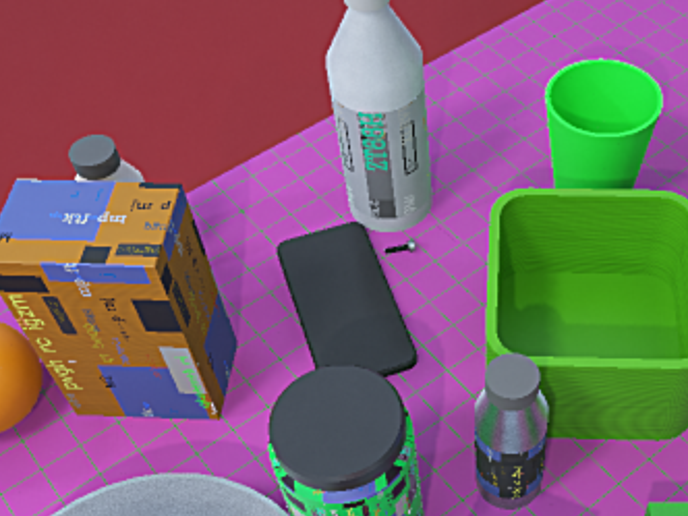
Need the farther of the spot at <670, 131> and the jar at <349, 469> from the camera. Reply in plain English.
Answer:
Checking the spot at <670, 131> against the jar at <349, 469>, the farther from the camera turns out to be the spot at <670, 131>.
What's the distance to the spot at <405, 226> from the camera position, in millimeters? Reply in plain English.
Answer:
Measured from the camera, the spot at <405, 226> is 770 mm away.
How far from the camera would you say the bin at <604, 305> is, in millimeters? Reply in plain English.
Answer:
The estimated depth of the bin at <604, 305> from the camera is 698 mm.
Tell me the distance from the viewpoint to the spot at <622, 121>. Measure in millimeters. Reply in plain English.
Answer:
The distance from the camera to the spot at <622, 121> comes out to 748 mm.
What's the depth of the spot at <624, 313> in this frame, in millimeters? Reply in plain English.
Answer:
In this image, the depth of the spot at <624, 313> is roughly 691 mm.
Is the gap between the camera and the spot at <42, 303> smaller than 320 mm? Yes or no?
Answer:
no
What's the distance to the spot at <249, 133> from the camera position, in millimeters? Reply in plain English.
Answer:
The estimated depth of the spot at <249, 133> from the camera is 2128 mm.
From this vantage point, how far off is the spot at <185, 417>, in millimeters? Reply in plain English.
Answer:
The estimated depth of the spot at <185, 417> from the camera is 680 mm.
